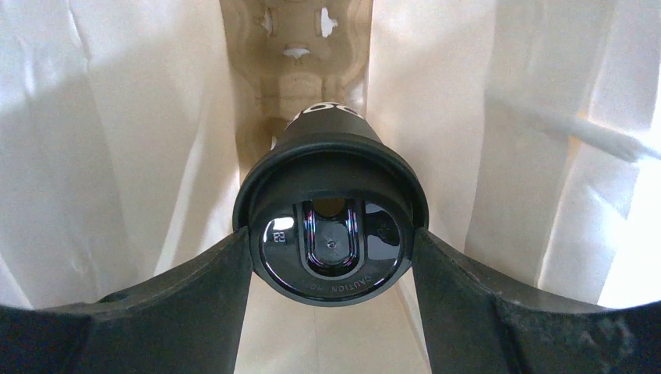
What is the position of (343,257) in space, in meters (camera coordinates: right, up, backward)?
(0.004, -0.029, -0.147)

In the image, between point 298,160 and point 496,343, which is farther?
point 298,160

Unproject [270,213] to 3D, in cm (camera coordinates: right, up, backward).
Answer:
(-2.5, -0.9, -13.2)

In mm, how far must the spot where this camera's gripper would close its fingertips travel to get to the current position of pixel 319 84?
126

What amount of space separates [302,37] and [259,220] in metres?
0.141

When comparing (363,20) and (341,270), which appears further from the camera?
(363,20)

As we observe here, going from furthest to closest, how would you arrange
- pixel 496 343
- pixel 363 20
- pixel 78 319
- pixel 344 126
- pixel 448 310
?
pixel 363 20, pixel 344 126, pixel 448 310, pixel 496 343, pixel 78 319

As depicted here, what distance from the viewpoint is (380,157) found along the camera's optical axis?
0.448ft

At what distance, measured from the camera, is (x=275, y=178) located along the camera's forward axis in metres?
0.137

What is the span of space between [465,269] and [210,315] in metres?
0.072

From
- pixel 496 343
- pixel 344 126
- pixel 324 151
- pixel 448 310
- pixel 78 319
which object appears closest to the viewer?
pixel 78 319

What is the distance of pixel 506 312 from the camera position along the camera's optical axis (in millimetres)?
64

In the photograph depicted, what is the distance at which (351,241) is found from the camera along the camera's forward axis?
14.3 cm

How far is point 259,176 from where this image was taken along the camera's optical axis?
0.457 feet

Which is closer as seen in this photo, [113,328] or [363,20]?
[113,328]

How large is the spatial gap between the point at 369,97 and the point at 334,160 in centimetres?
12.3

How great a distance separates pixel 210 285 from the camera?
0.095 metres

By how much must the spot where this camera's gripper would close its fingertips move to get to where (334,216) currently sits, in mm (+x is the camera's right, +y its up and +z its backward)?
(1, 8, 10)

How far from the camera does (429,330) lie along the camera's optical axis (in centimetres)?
11.6

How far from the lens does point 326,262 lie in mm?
148

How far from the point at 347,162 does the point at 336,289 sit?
59mm

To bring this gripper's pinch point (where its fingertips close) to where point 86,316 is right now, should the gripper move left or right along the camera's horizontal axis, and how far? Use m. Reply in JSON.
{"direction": "left", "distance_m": 0.035}

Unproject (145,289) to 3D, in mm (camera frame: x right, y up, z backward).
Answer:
(-46, -24, -81)

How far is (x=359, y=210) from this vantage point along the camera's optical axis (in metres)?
0.136

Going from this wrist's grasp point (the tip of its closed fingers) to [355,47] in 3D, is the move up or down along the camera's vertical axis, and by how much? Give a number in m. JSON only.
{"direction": "up", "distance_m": 0.115}

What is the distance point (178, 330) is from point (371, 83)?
0.204 meters
